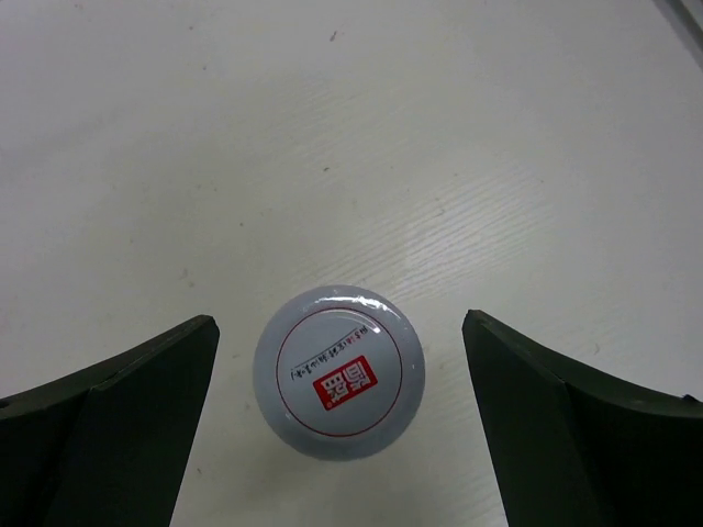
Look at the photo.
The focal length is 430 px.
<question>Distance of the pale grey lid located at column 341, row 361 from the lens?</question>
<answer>6.0 inches</answer>
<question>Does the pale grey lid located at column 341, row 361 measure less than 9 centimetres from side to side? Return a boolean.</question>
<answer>True</answer>
